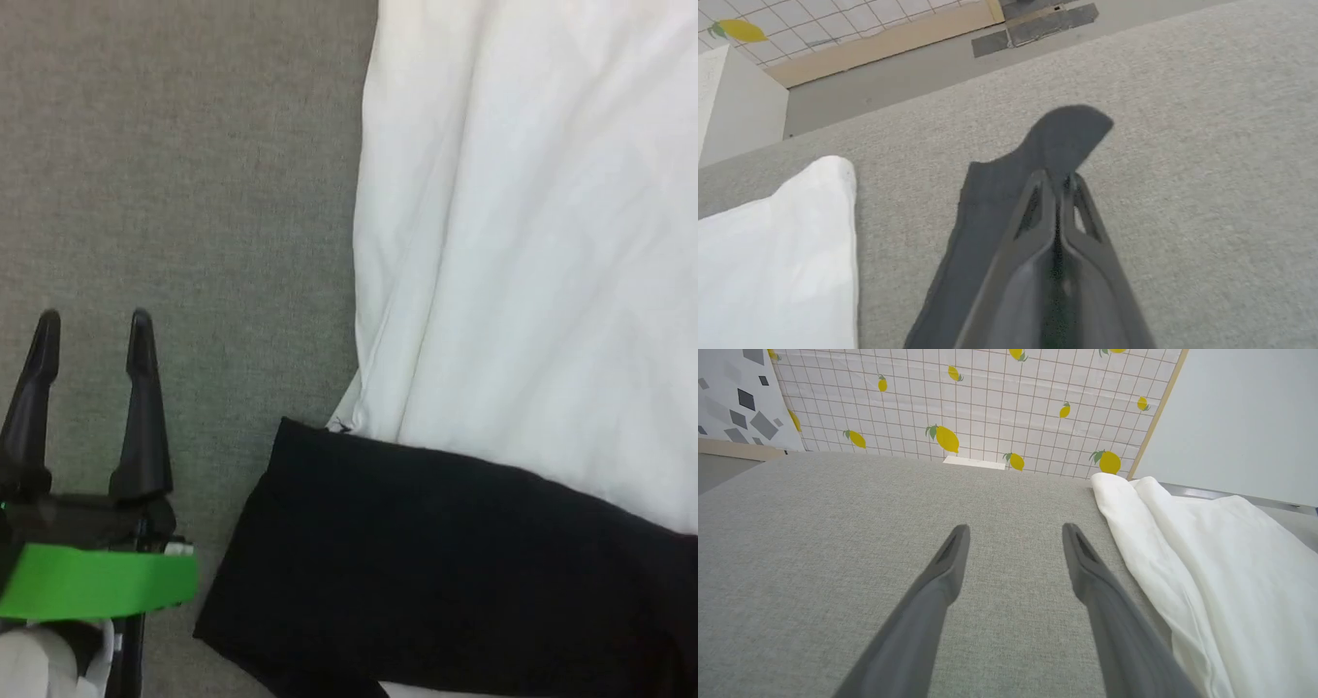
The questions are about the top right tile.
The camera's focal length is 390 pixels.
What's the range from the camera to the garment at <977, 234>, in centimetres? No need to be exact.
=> 18 centimetres
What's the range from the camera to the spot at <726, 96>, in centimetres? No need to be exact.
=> 69 centimetres
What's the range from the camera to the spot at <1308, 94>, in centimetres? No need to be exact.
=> 18 centimetres
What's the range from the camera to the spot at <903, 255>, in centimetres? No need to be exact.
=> 20 centimetres
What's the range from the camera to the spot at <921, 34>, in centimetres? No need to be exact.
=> 76 centimetres
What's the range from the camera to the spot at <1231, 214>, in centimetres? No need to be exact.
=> 16 centimetres
